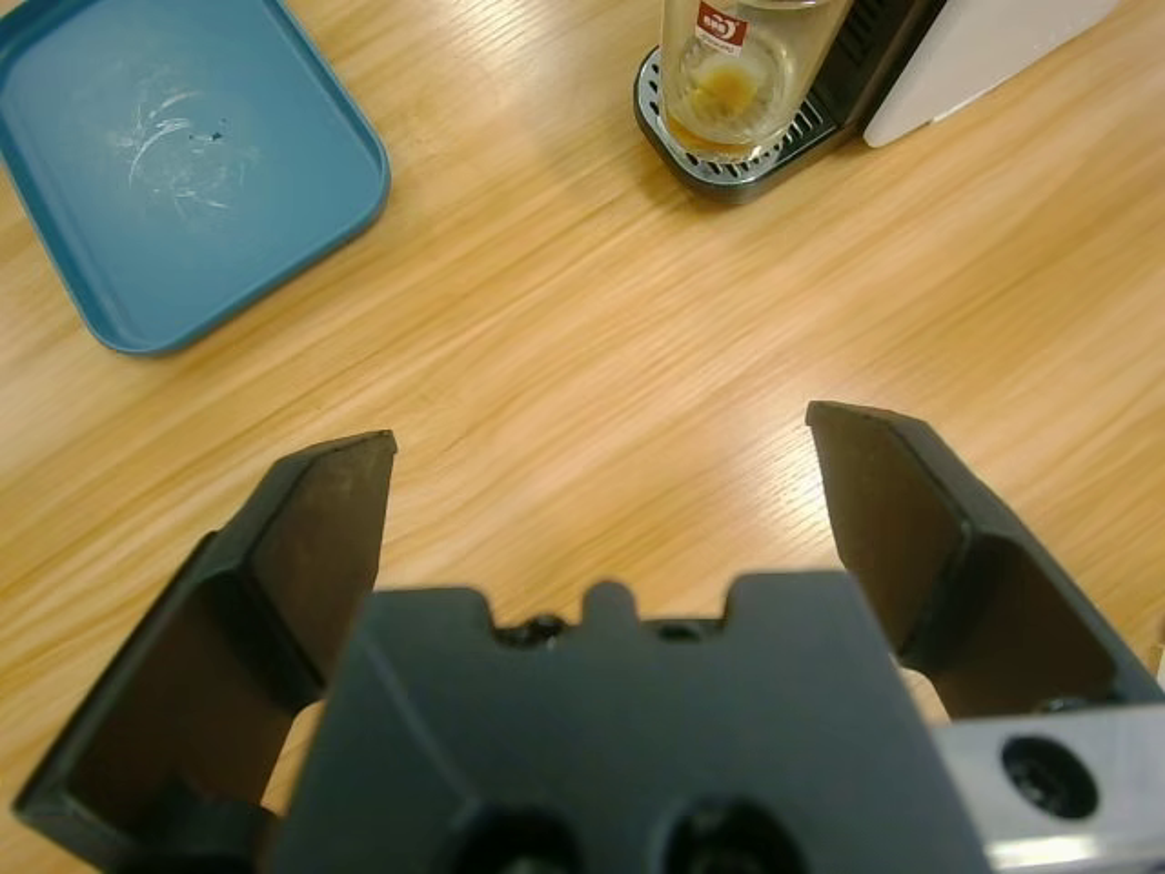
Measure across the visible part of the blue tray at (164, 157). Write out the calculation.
Real size ≈ 17.4 cm
Edge pixels: (29, 220), (316, 47)
Apparent size = √((316 − 29)² + (220 − 47)²) = 335 px
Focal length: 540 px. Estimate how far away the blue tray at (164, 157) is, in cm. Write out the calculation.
Distance = focal length × real size ÷ apparent size = 540 × 17.4 ÷ 335 = 28.0 cm
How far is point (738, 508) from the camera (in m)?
0.259
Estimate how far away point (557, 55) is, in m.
0.284
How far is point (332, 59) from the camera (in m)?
0.284
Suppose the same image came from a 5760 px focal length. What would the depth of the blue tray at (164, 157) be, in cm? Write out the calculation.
Distance = focal length × real size ÷ apparent size = 5760 × 17.4 ÷ 335 = 299.2 cm
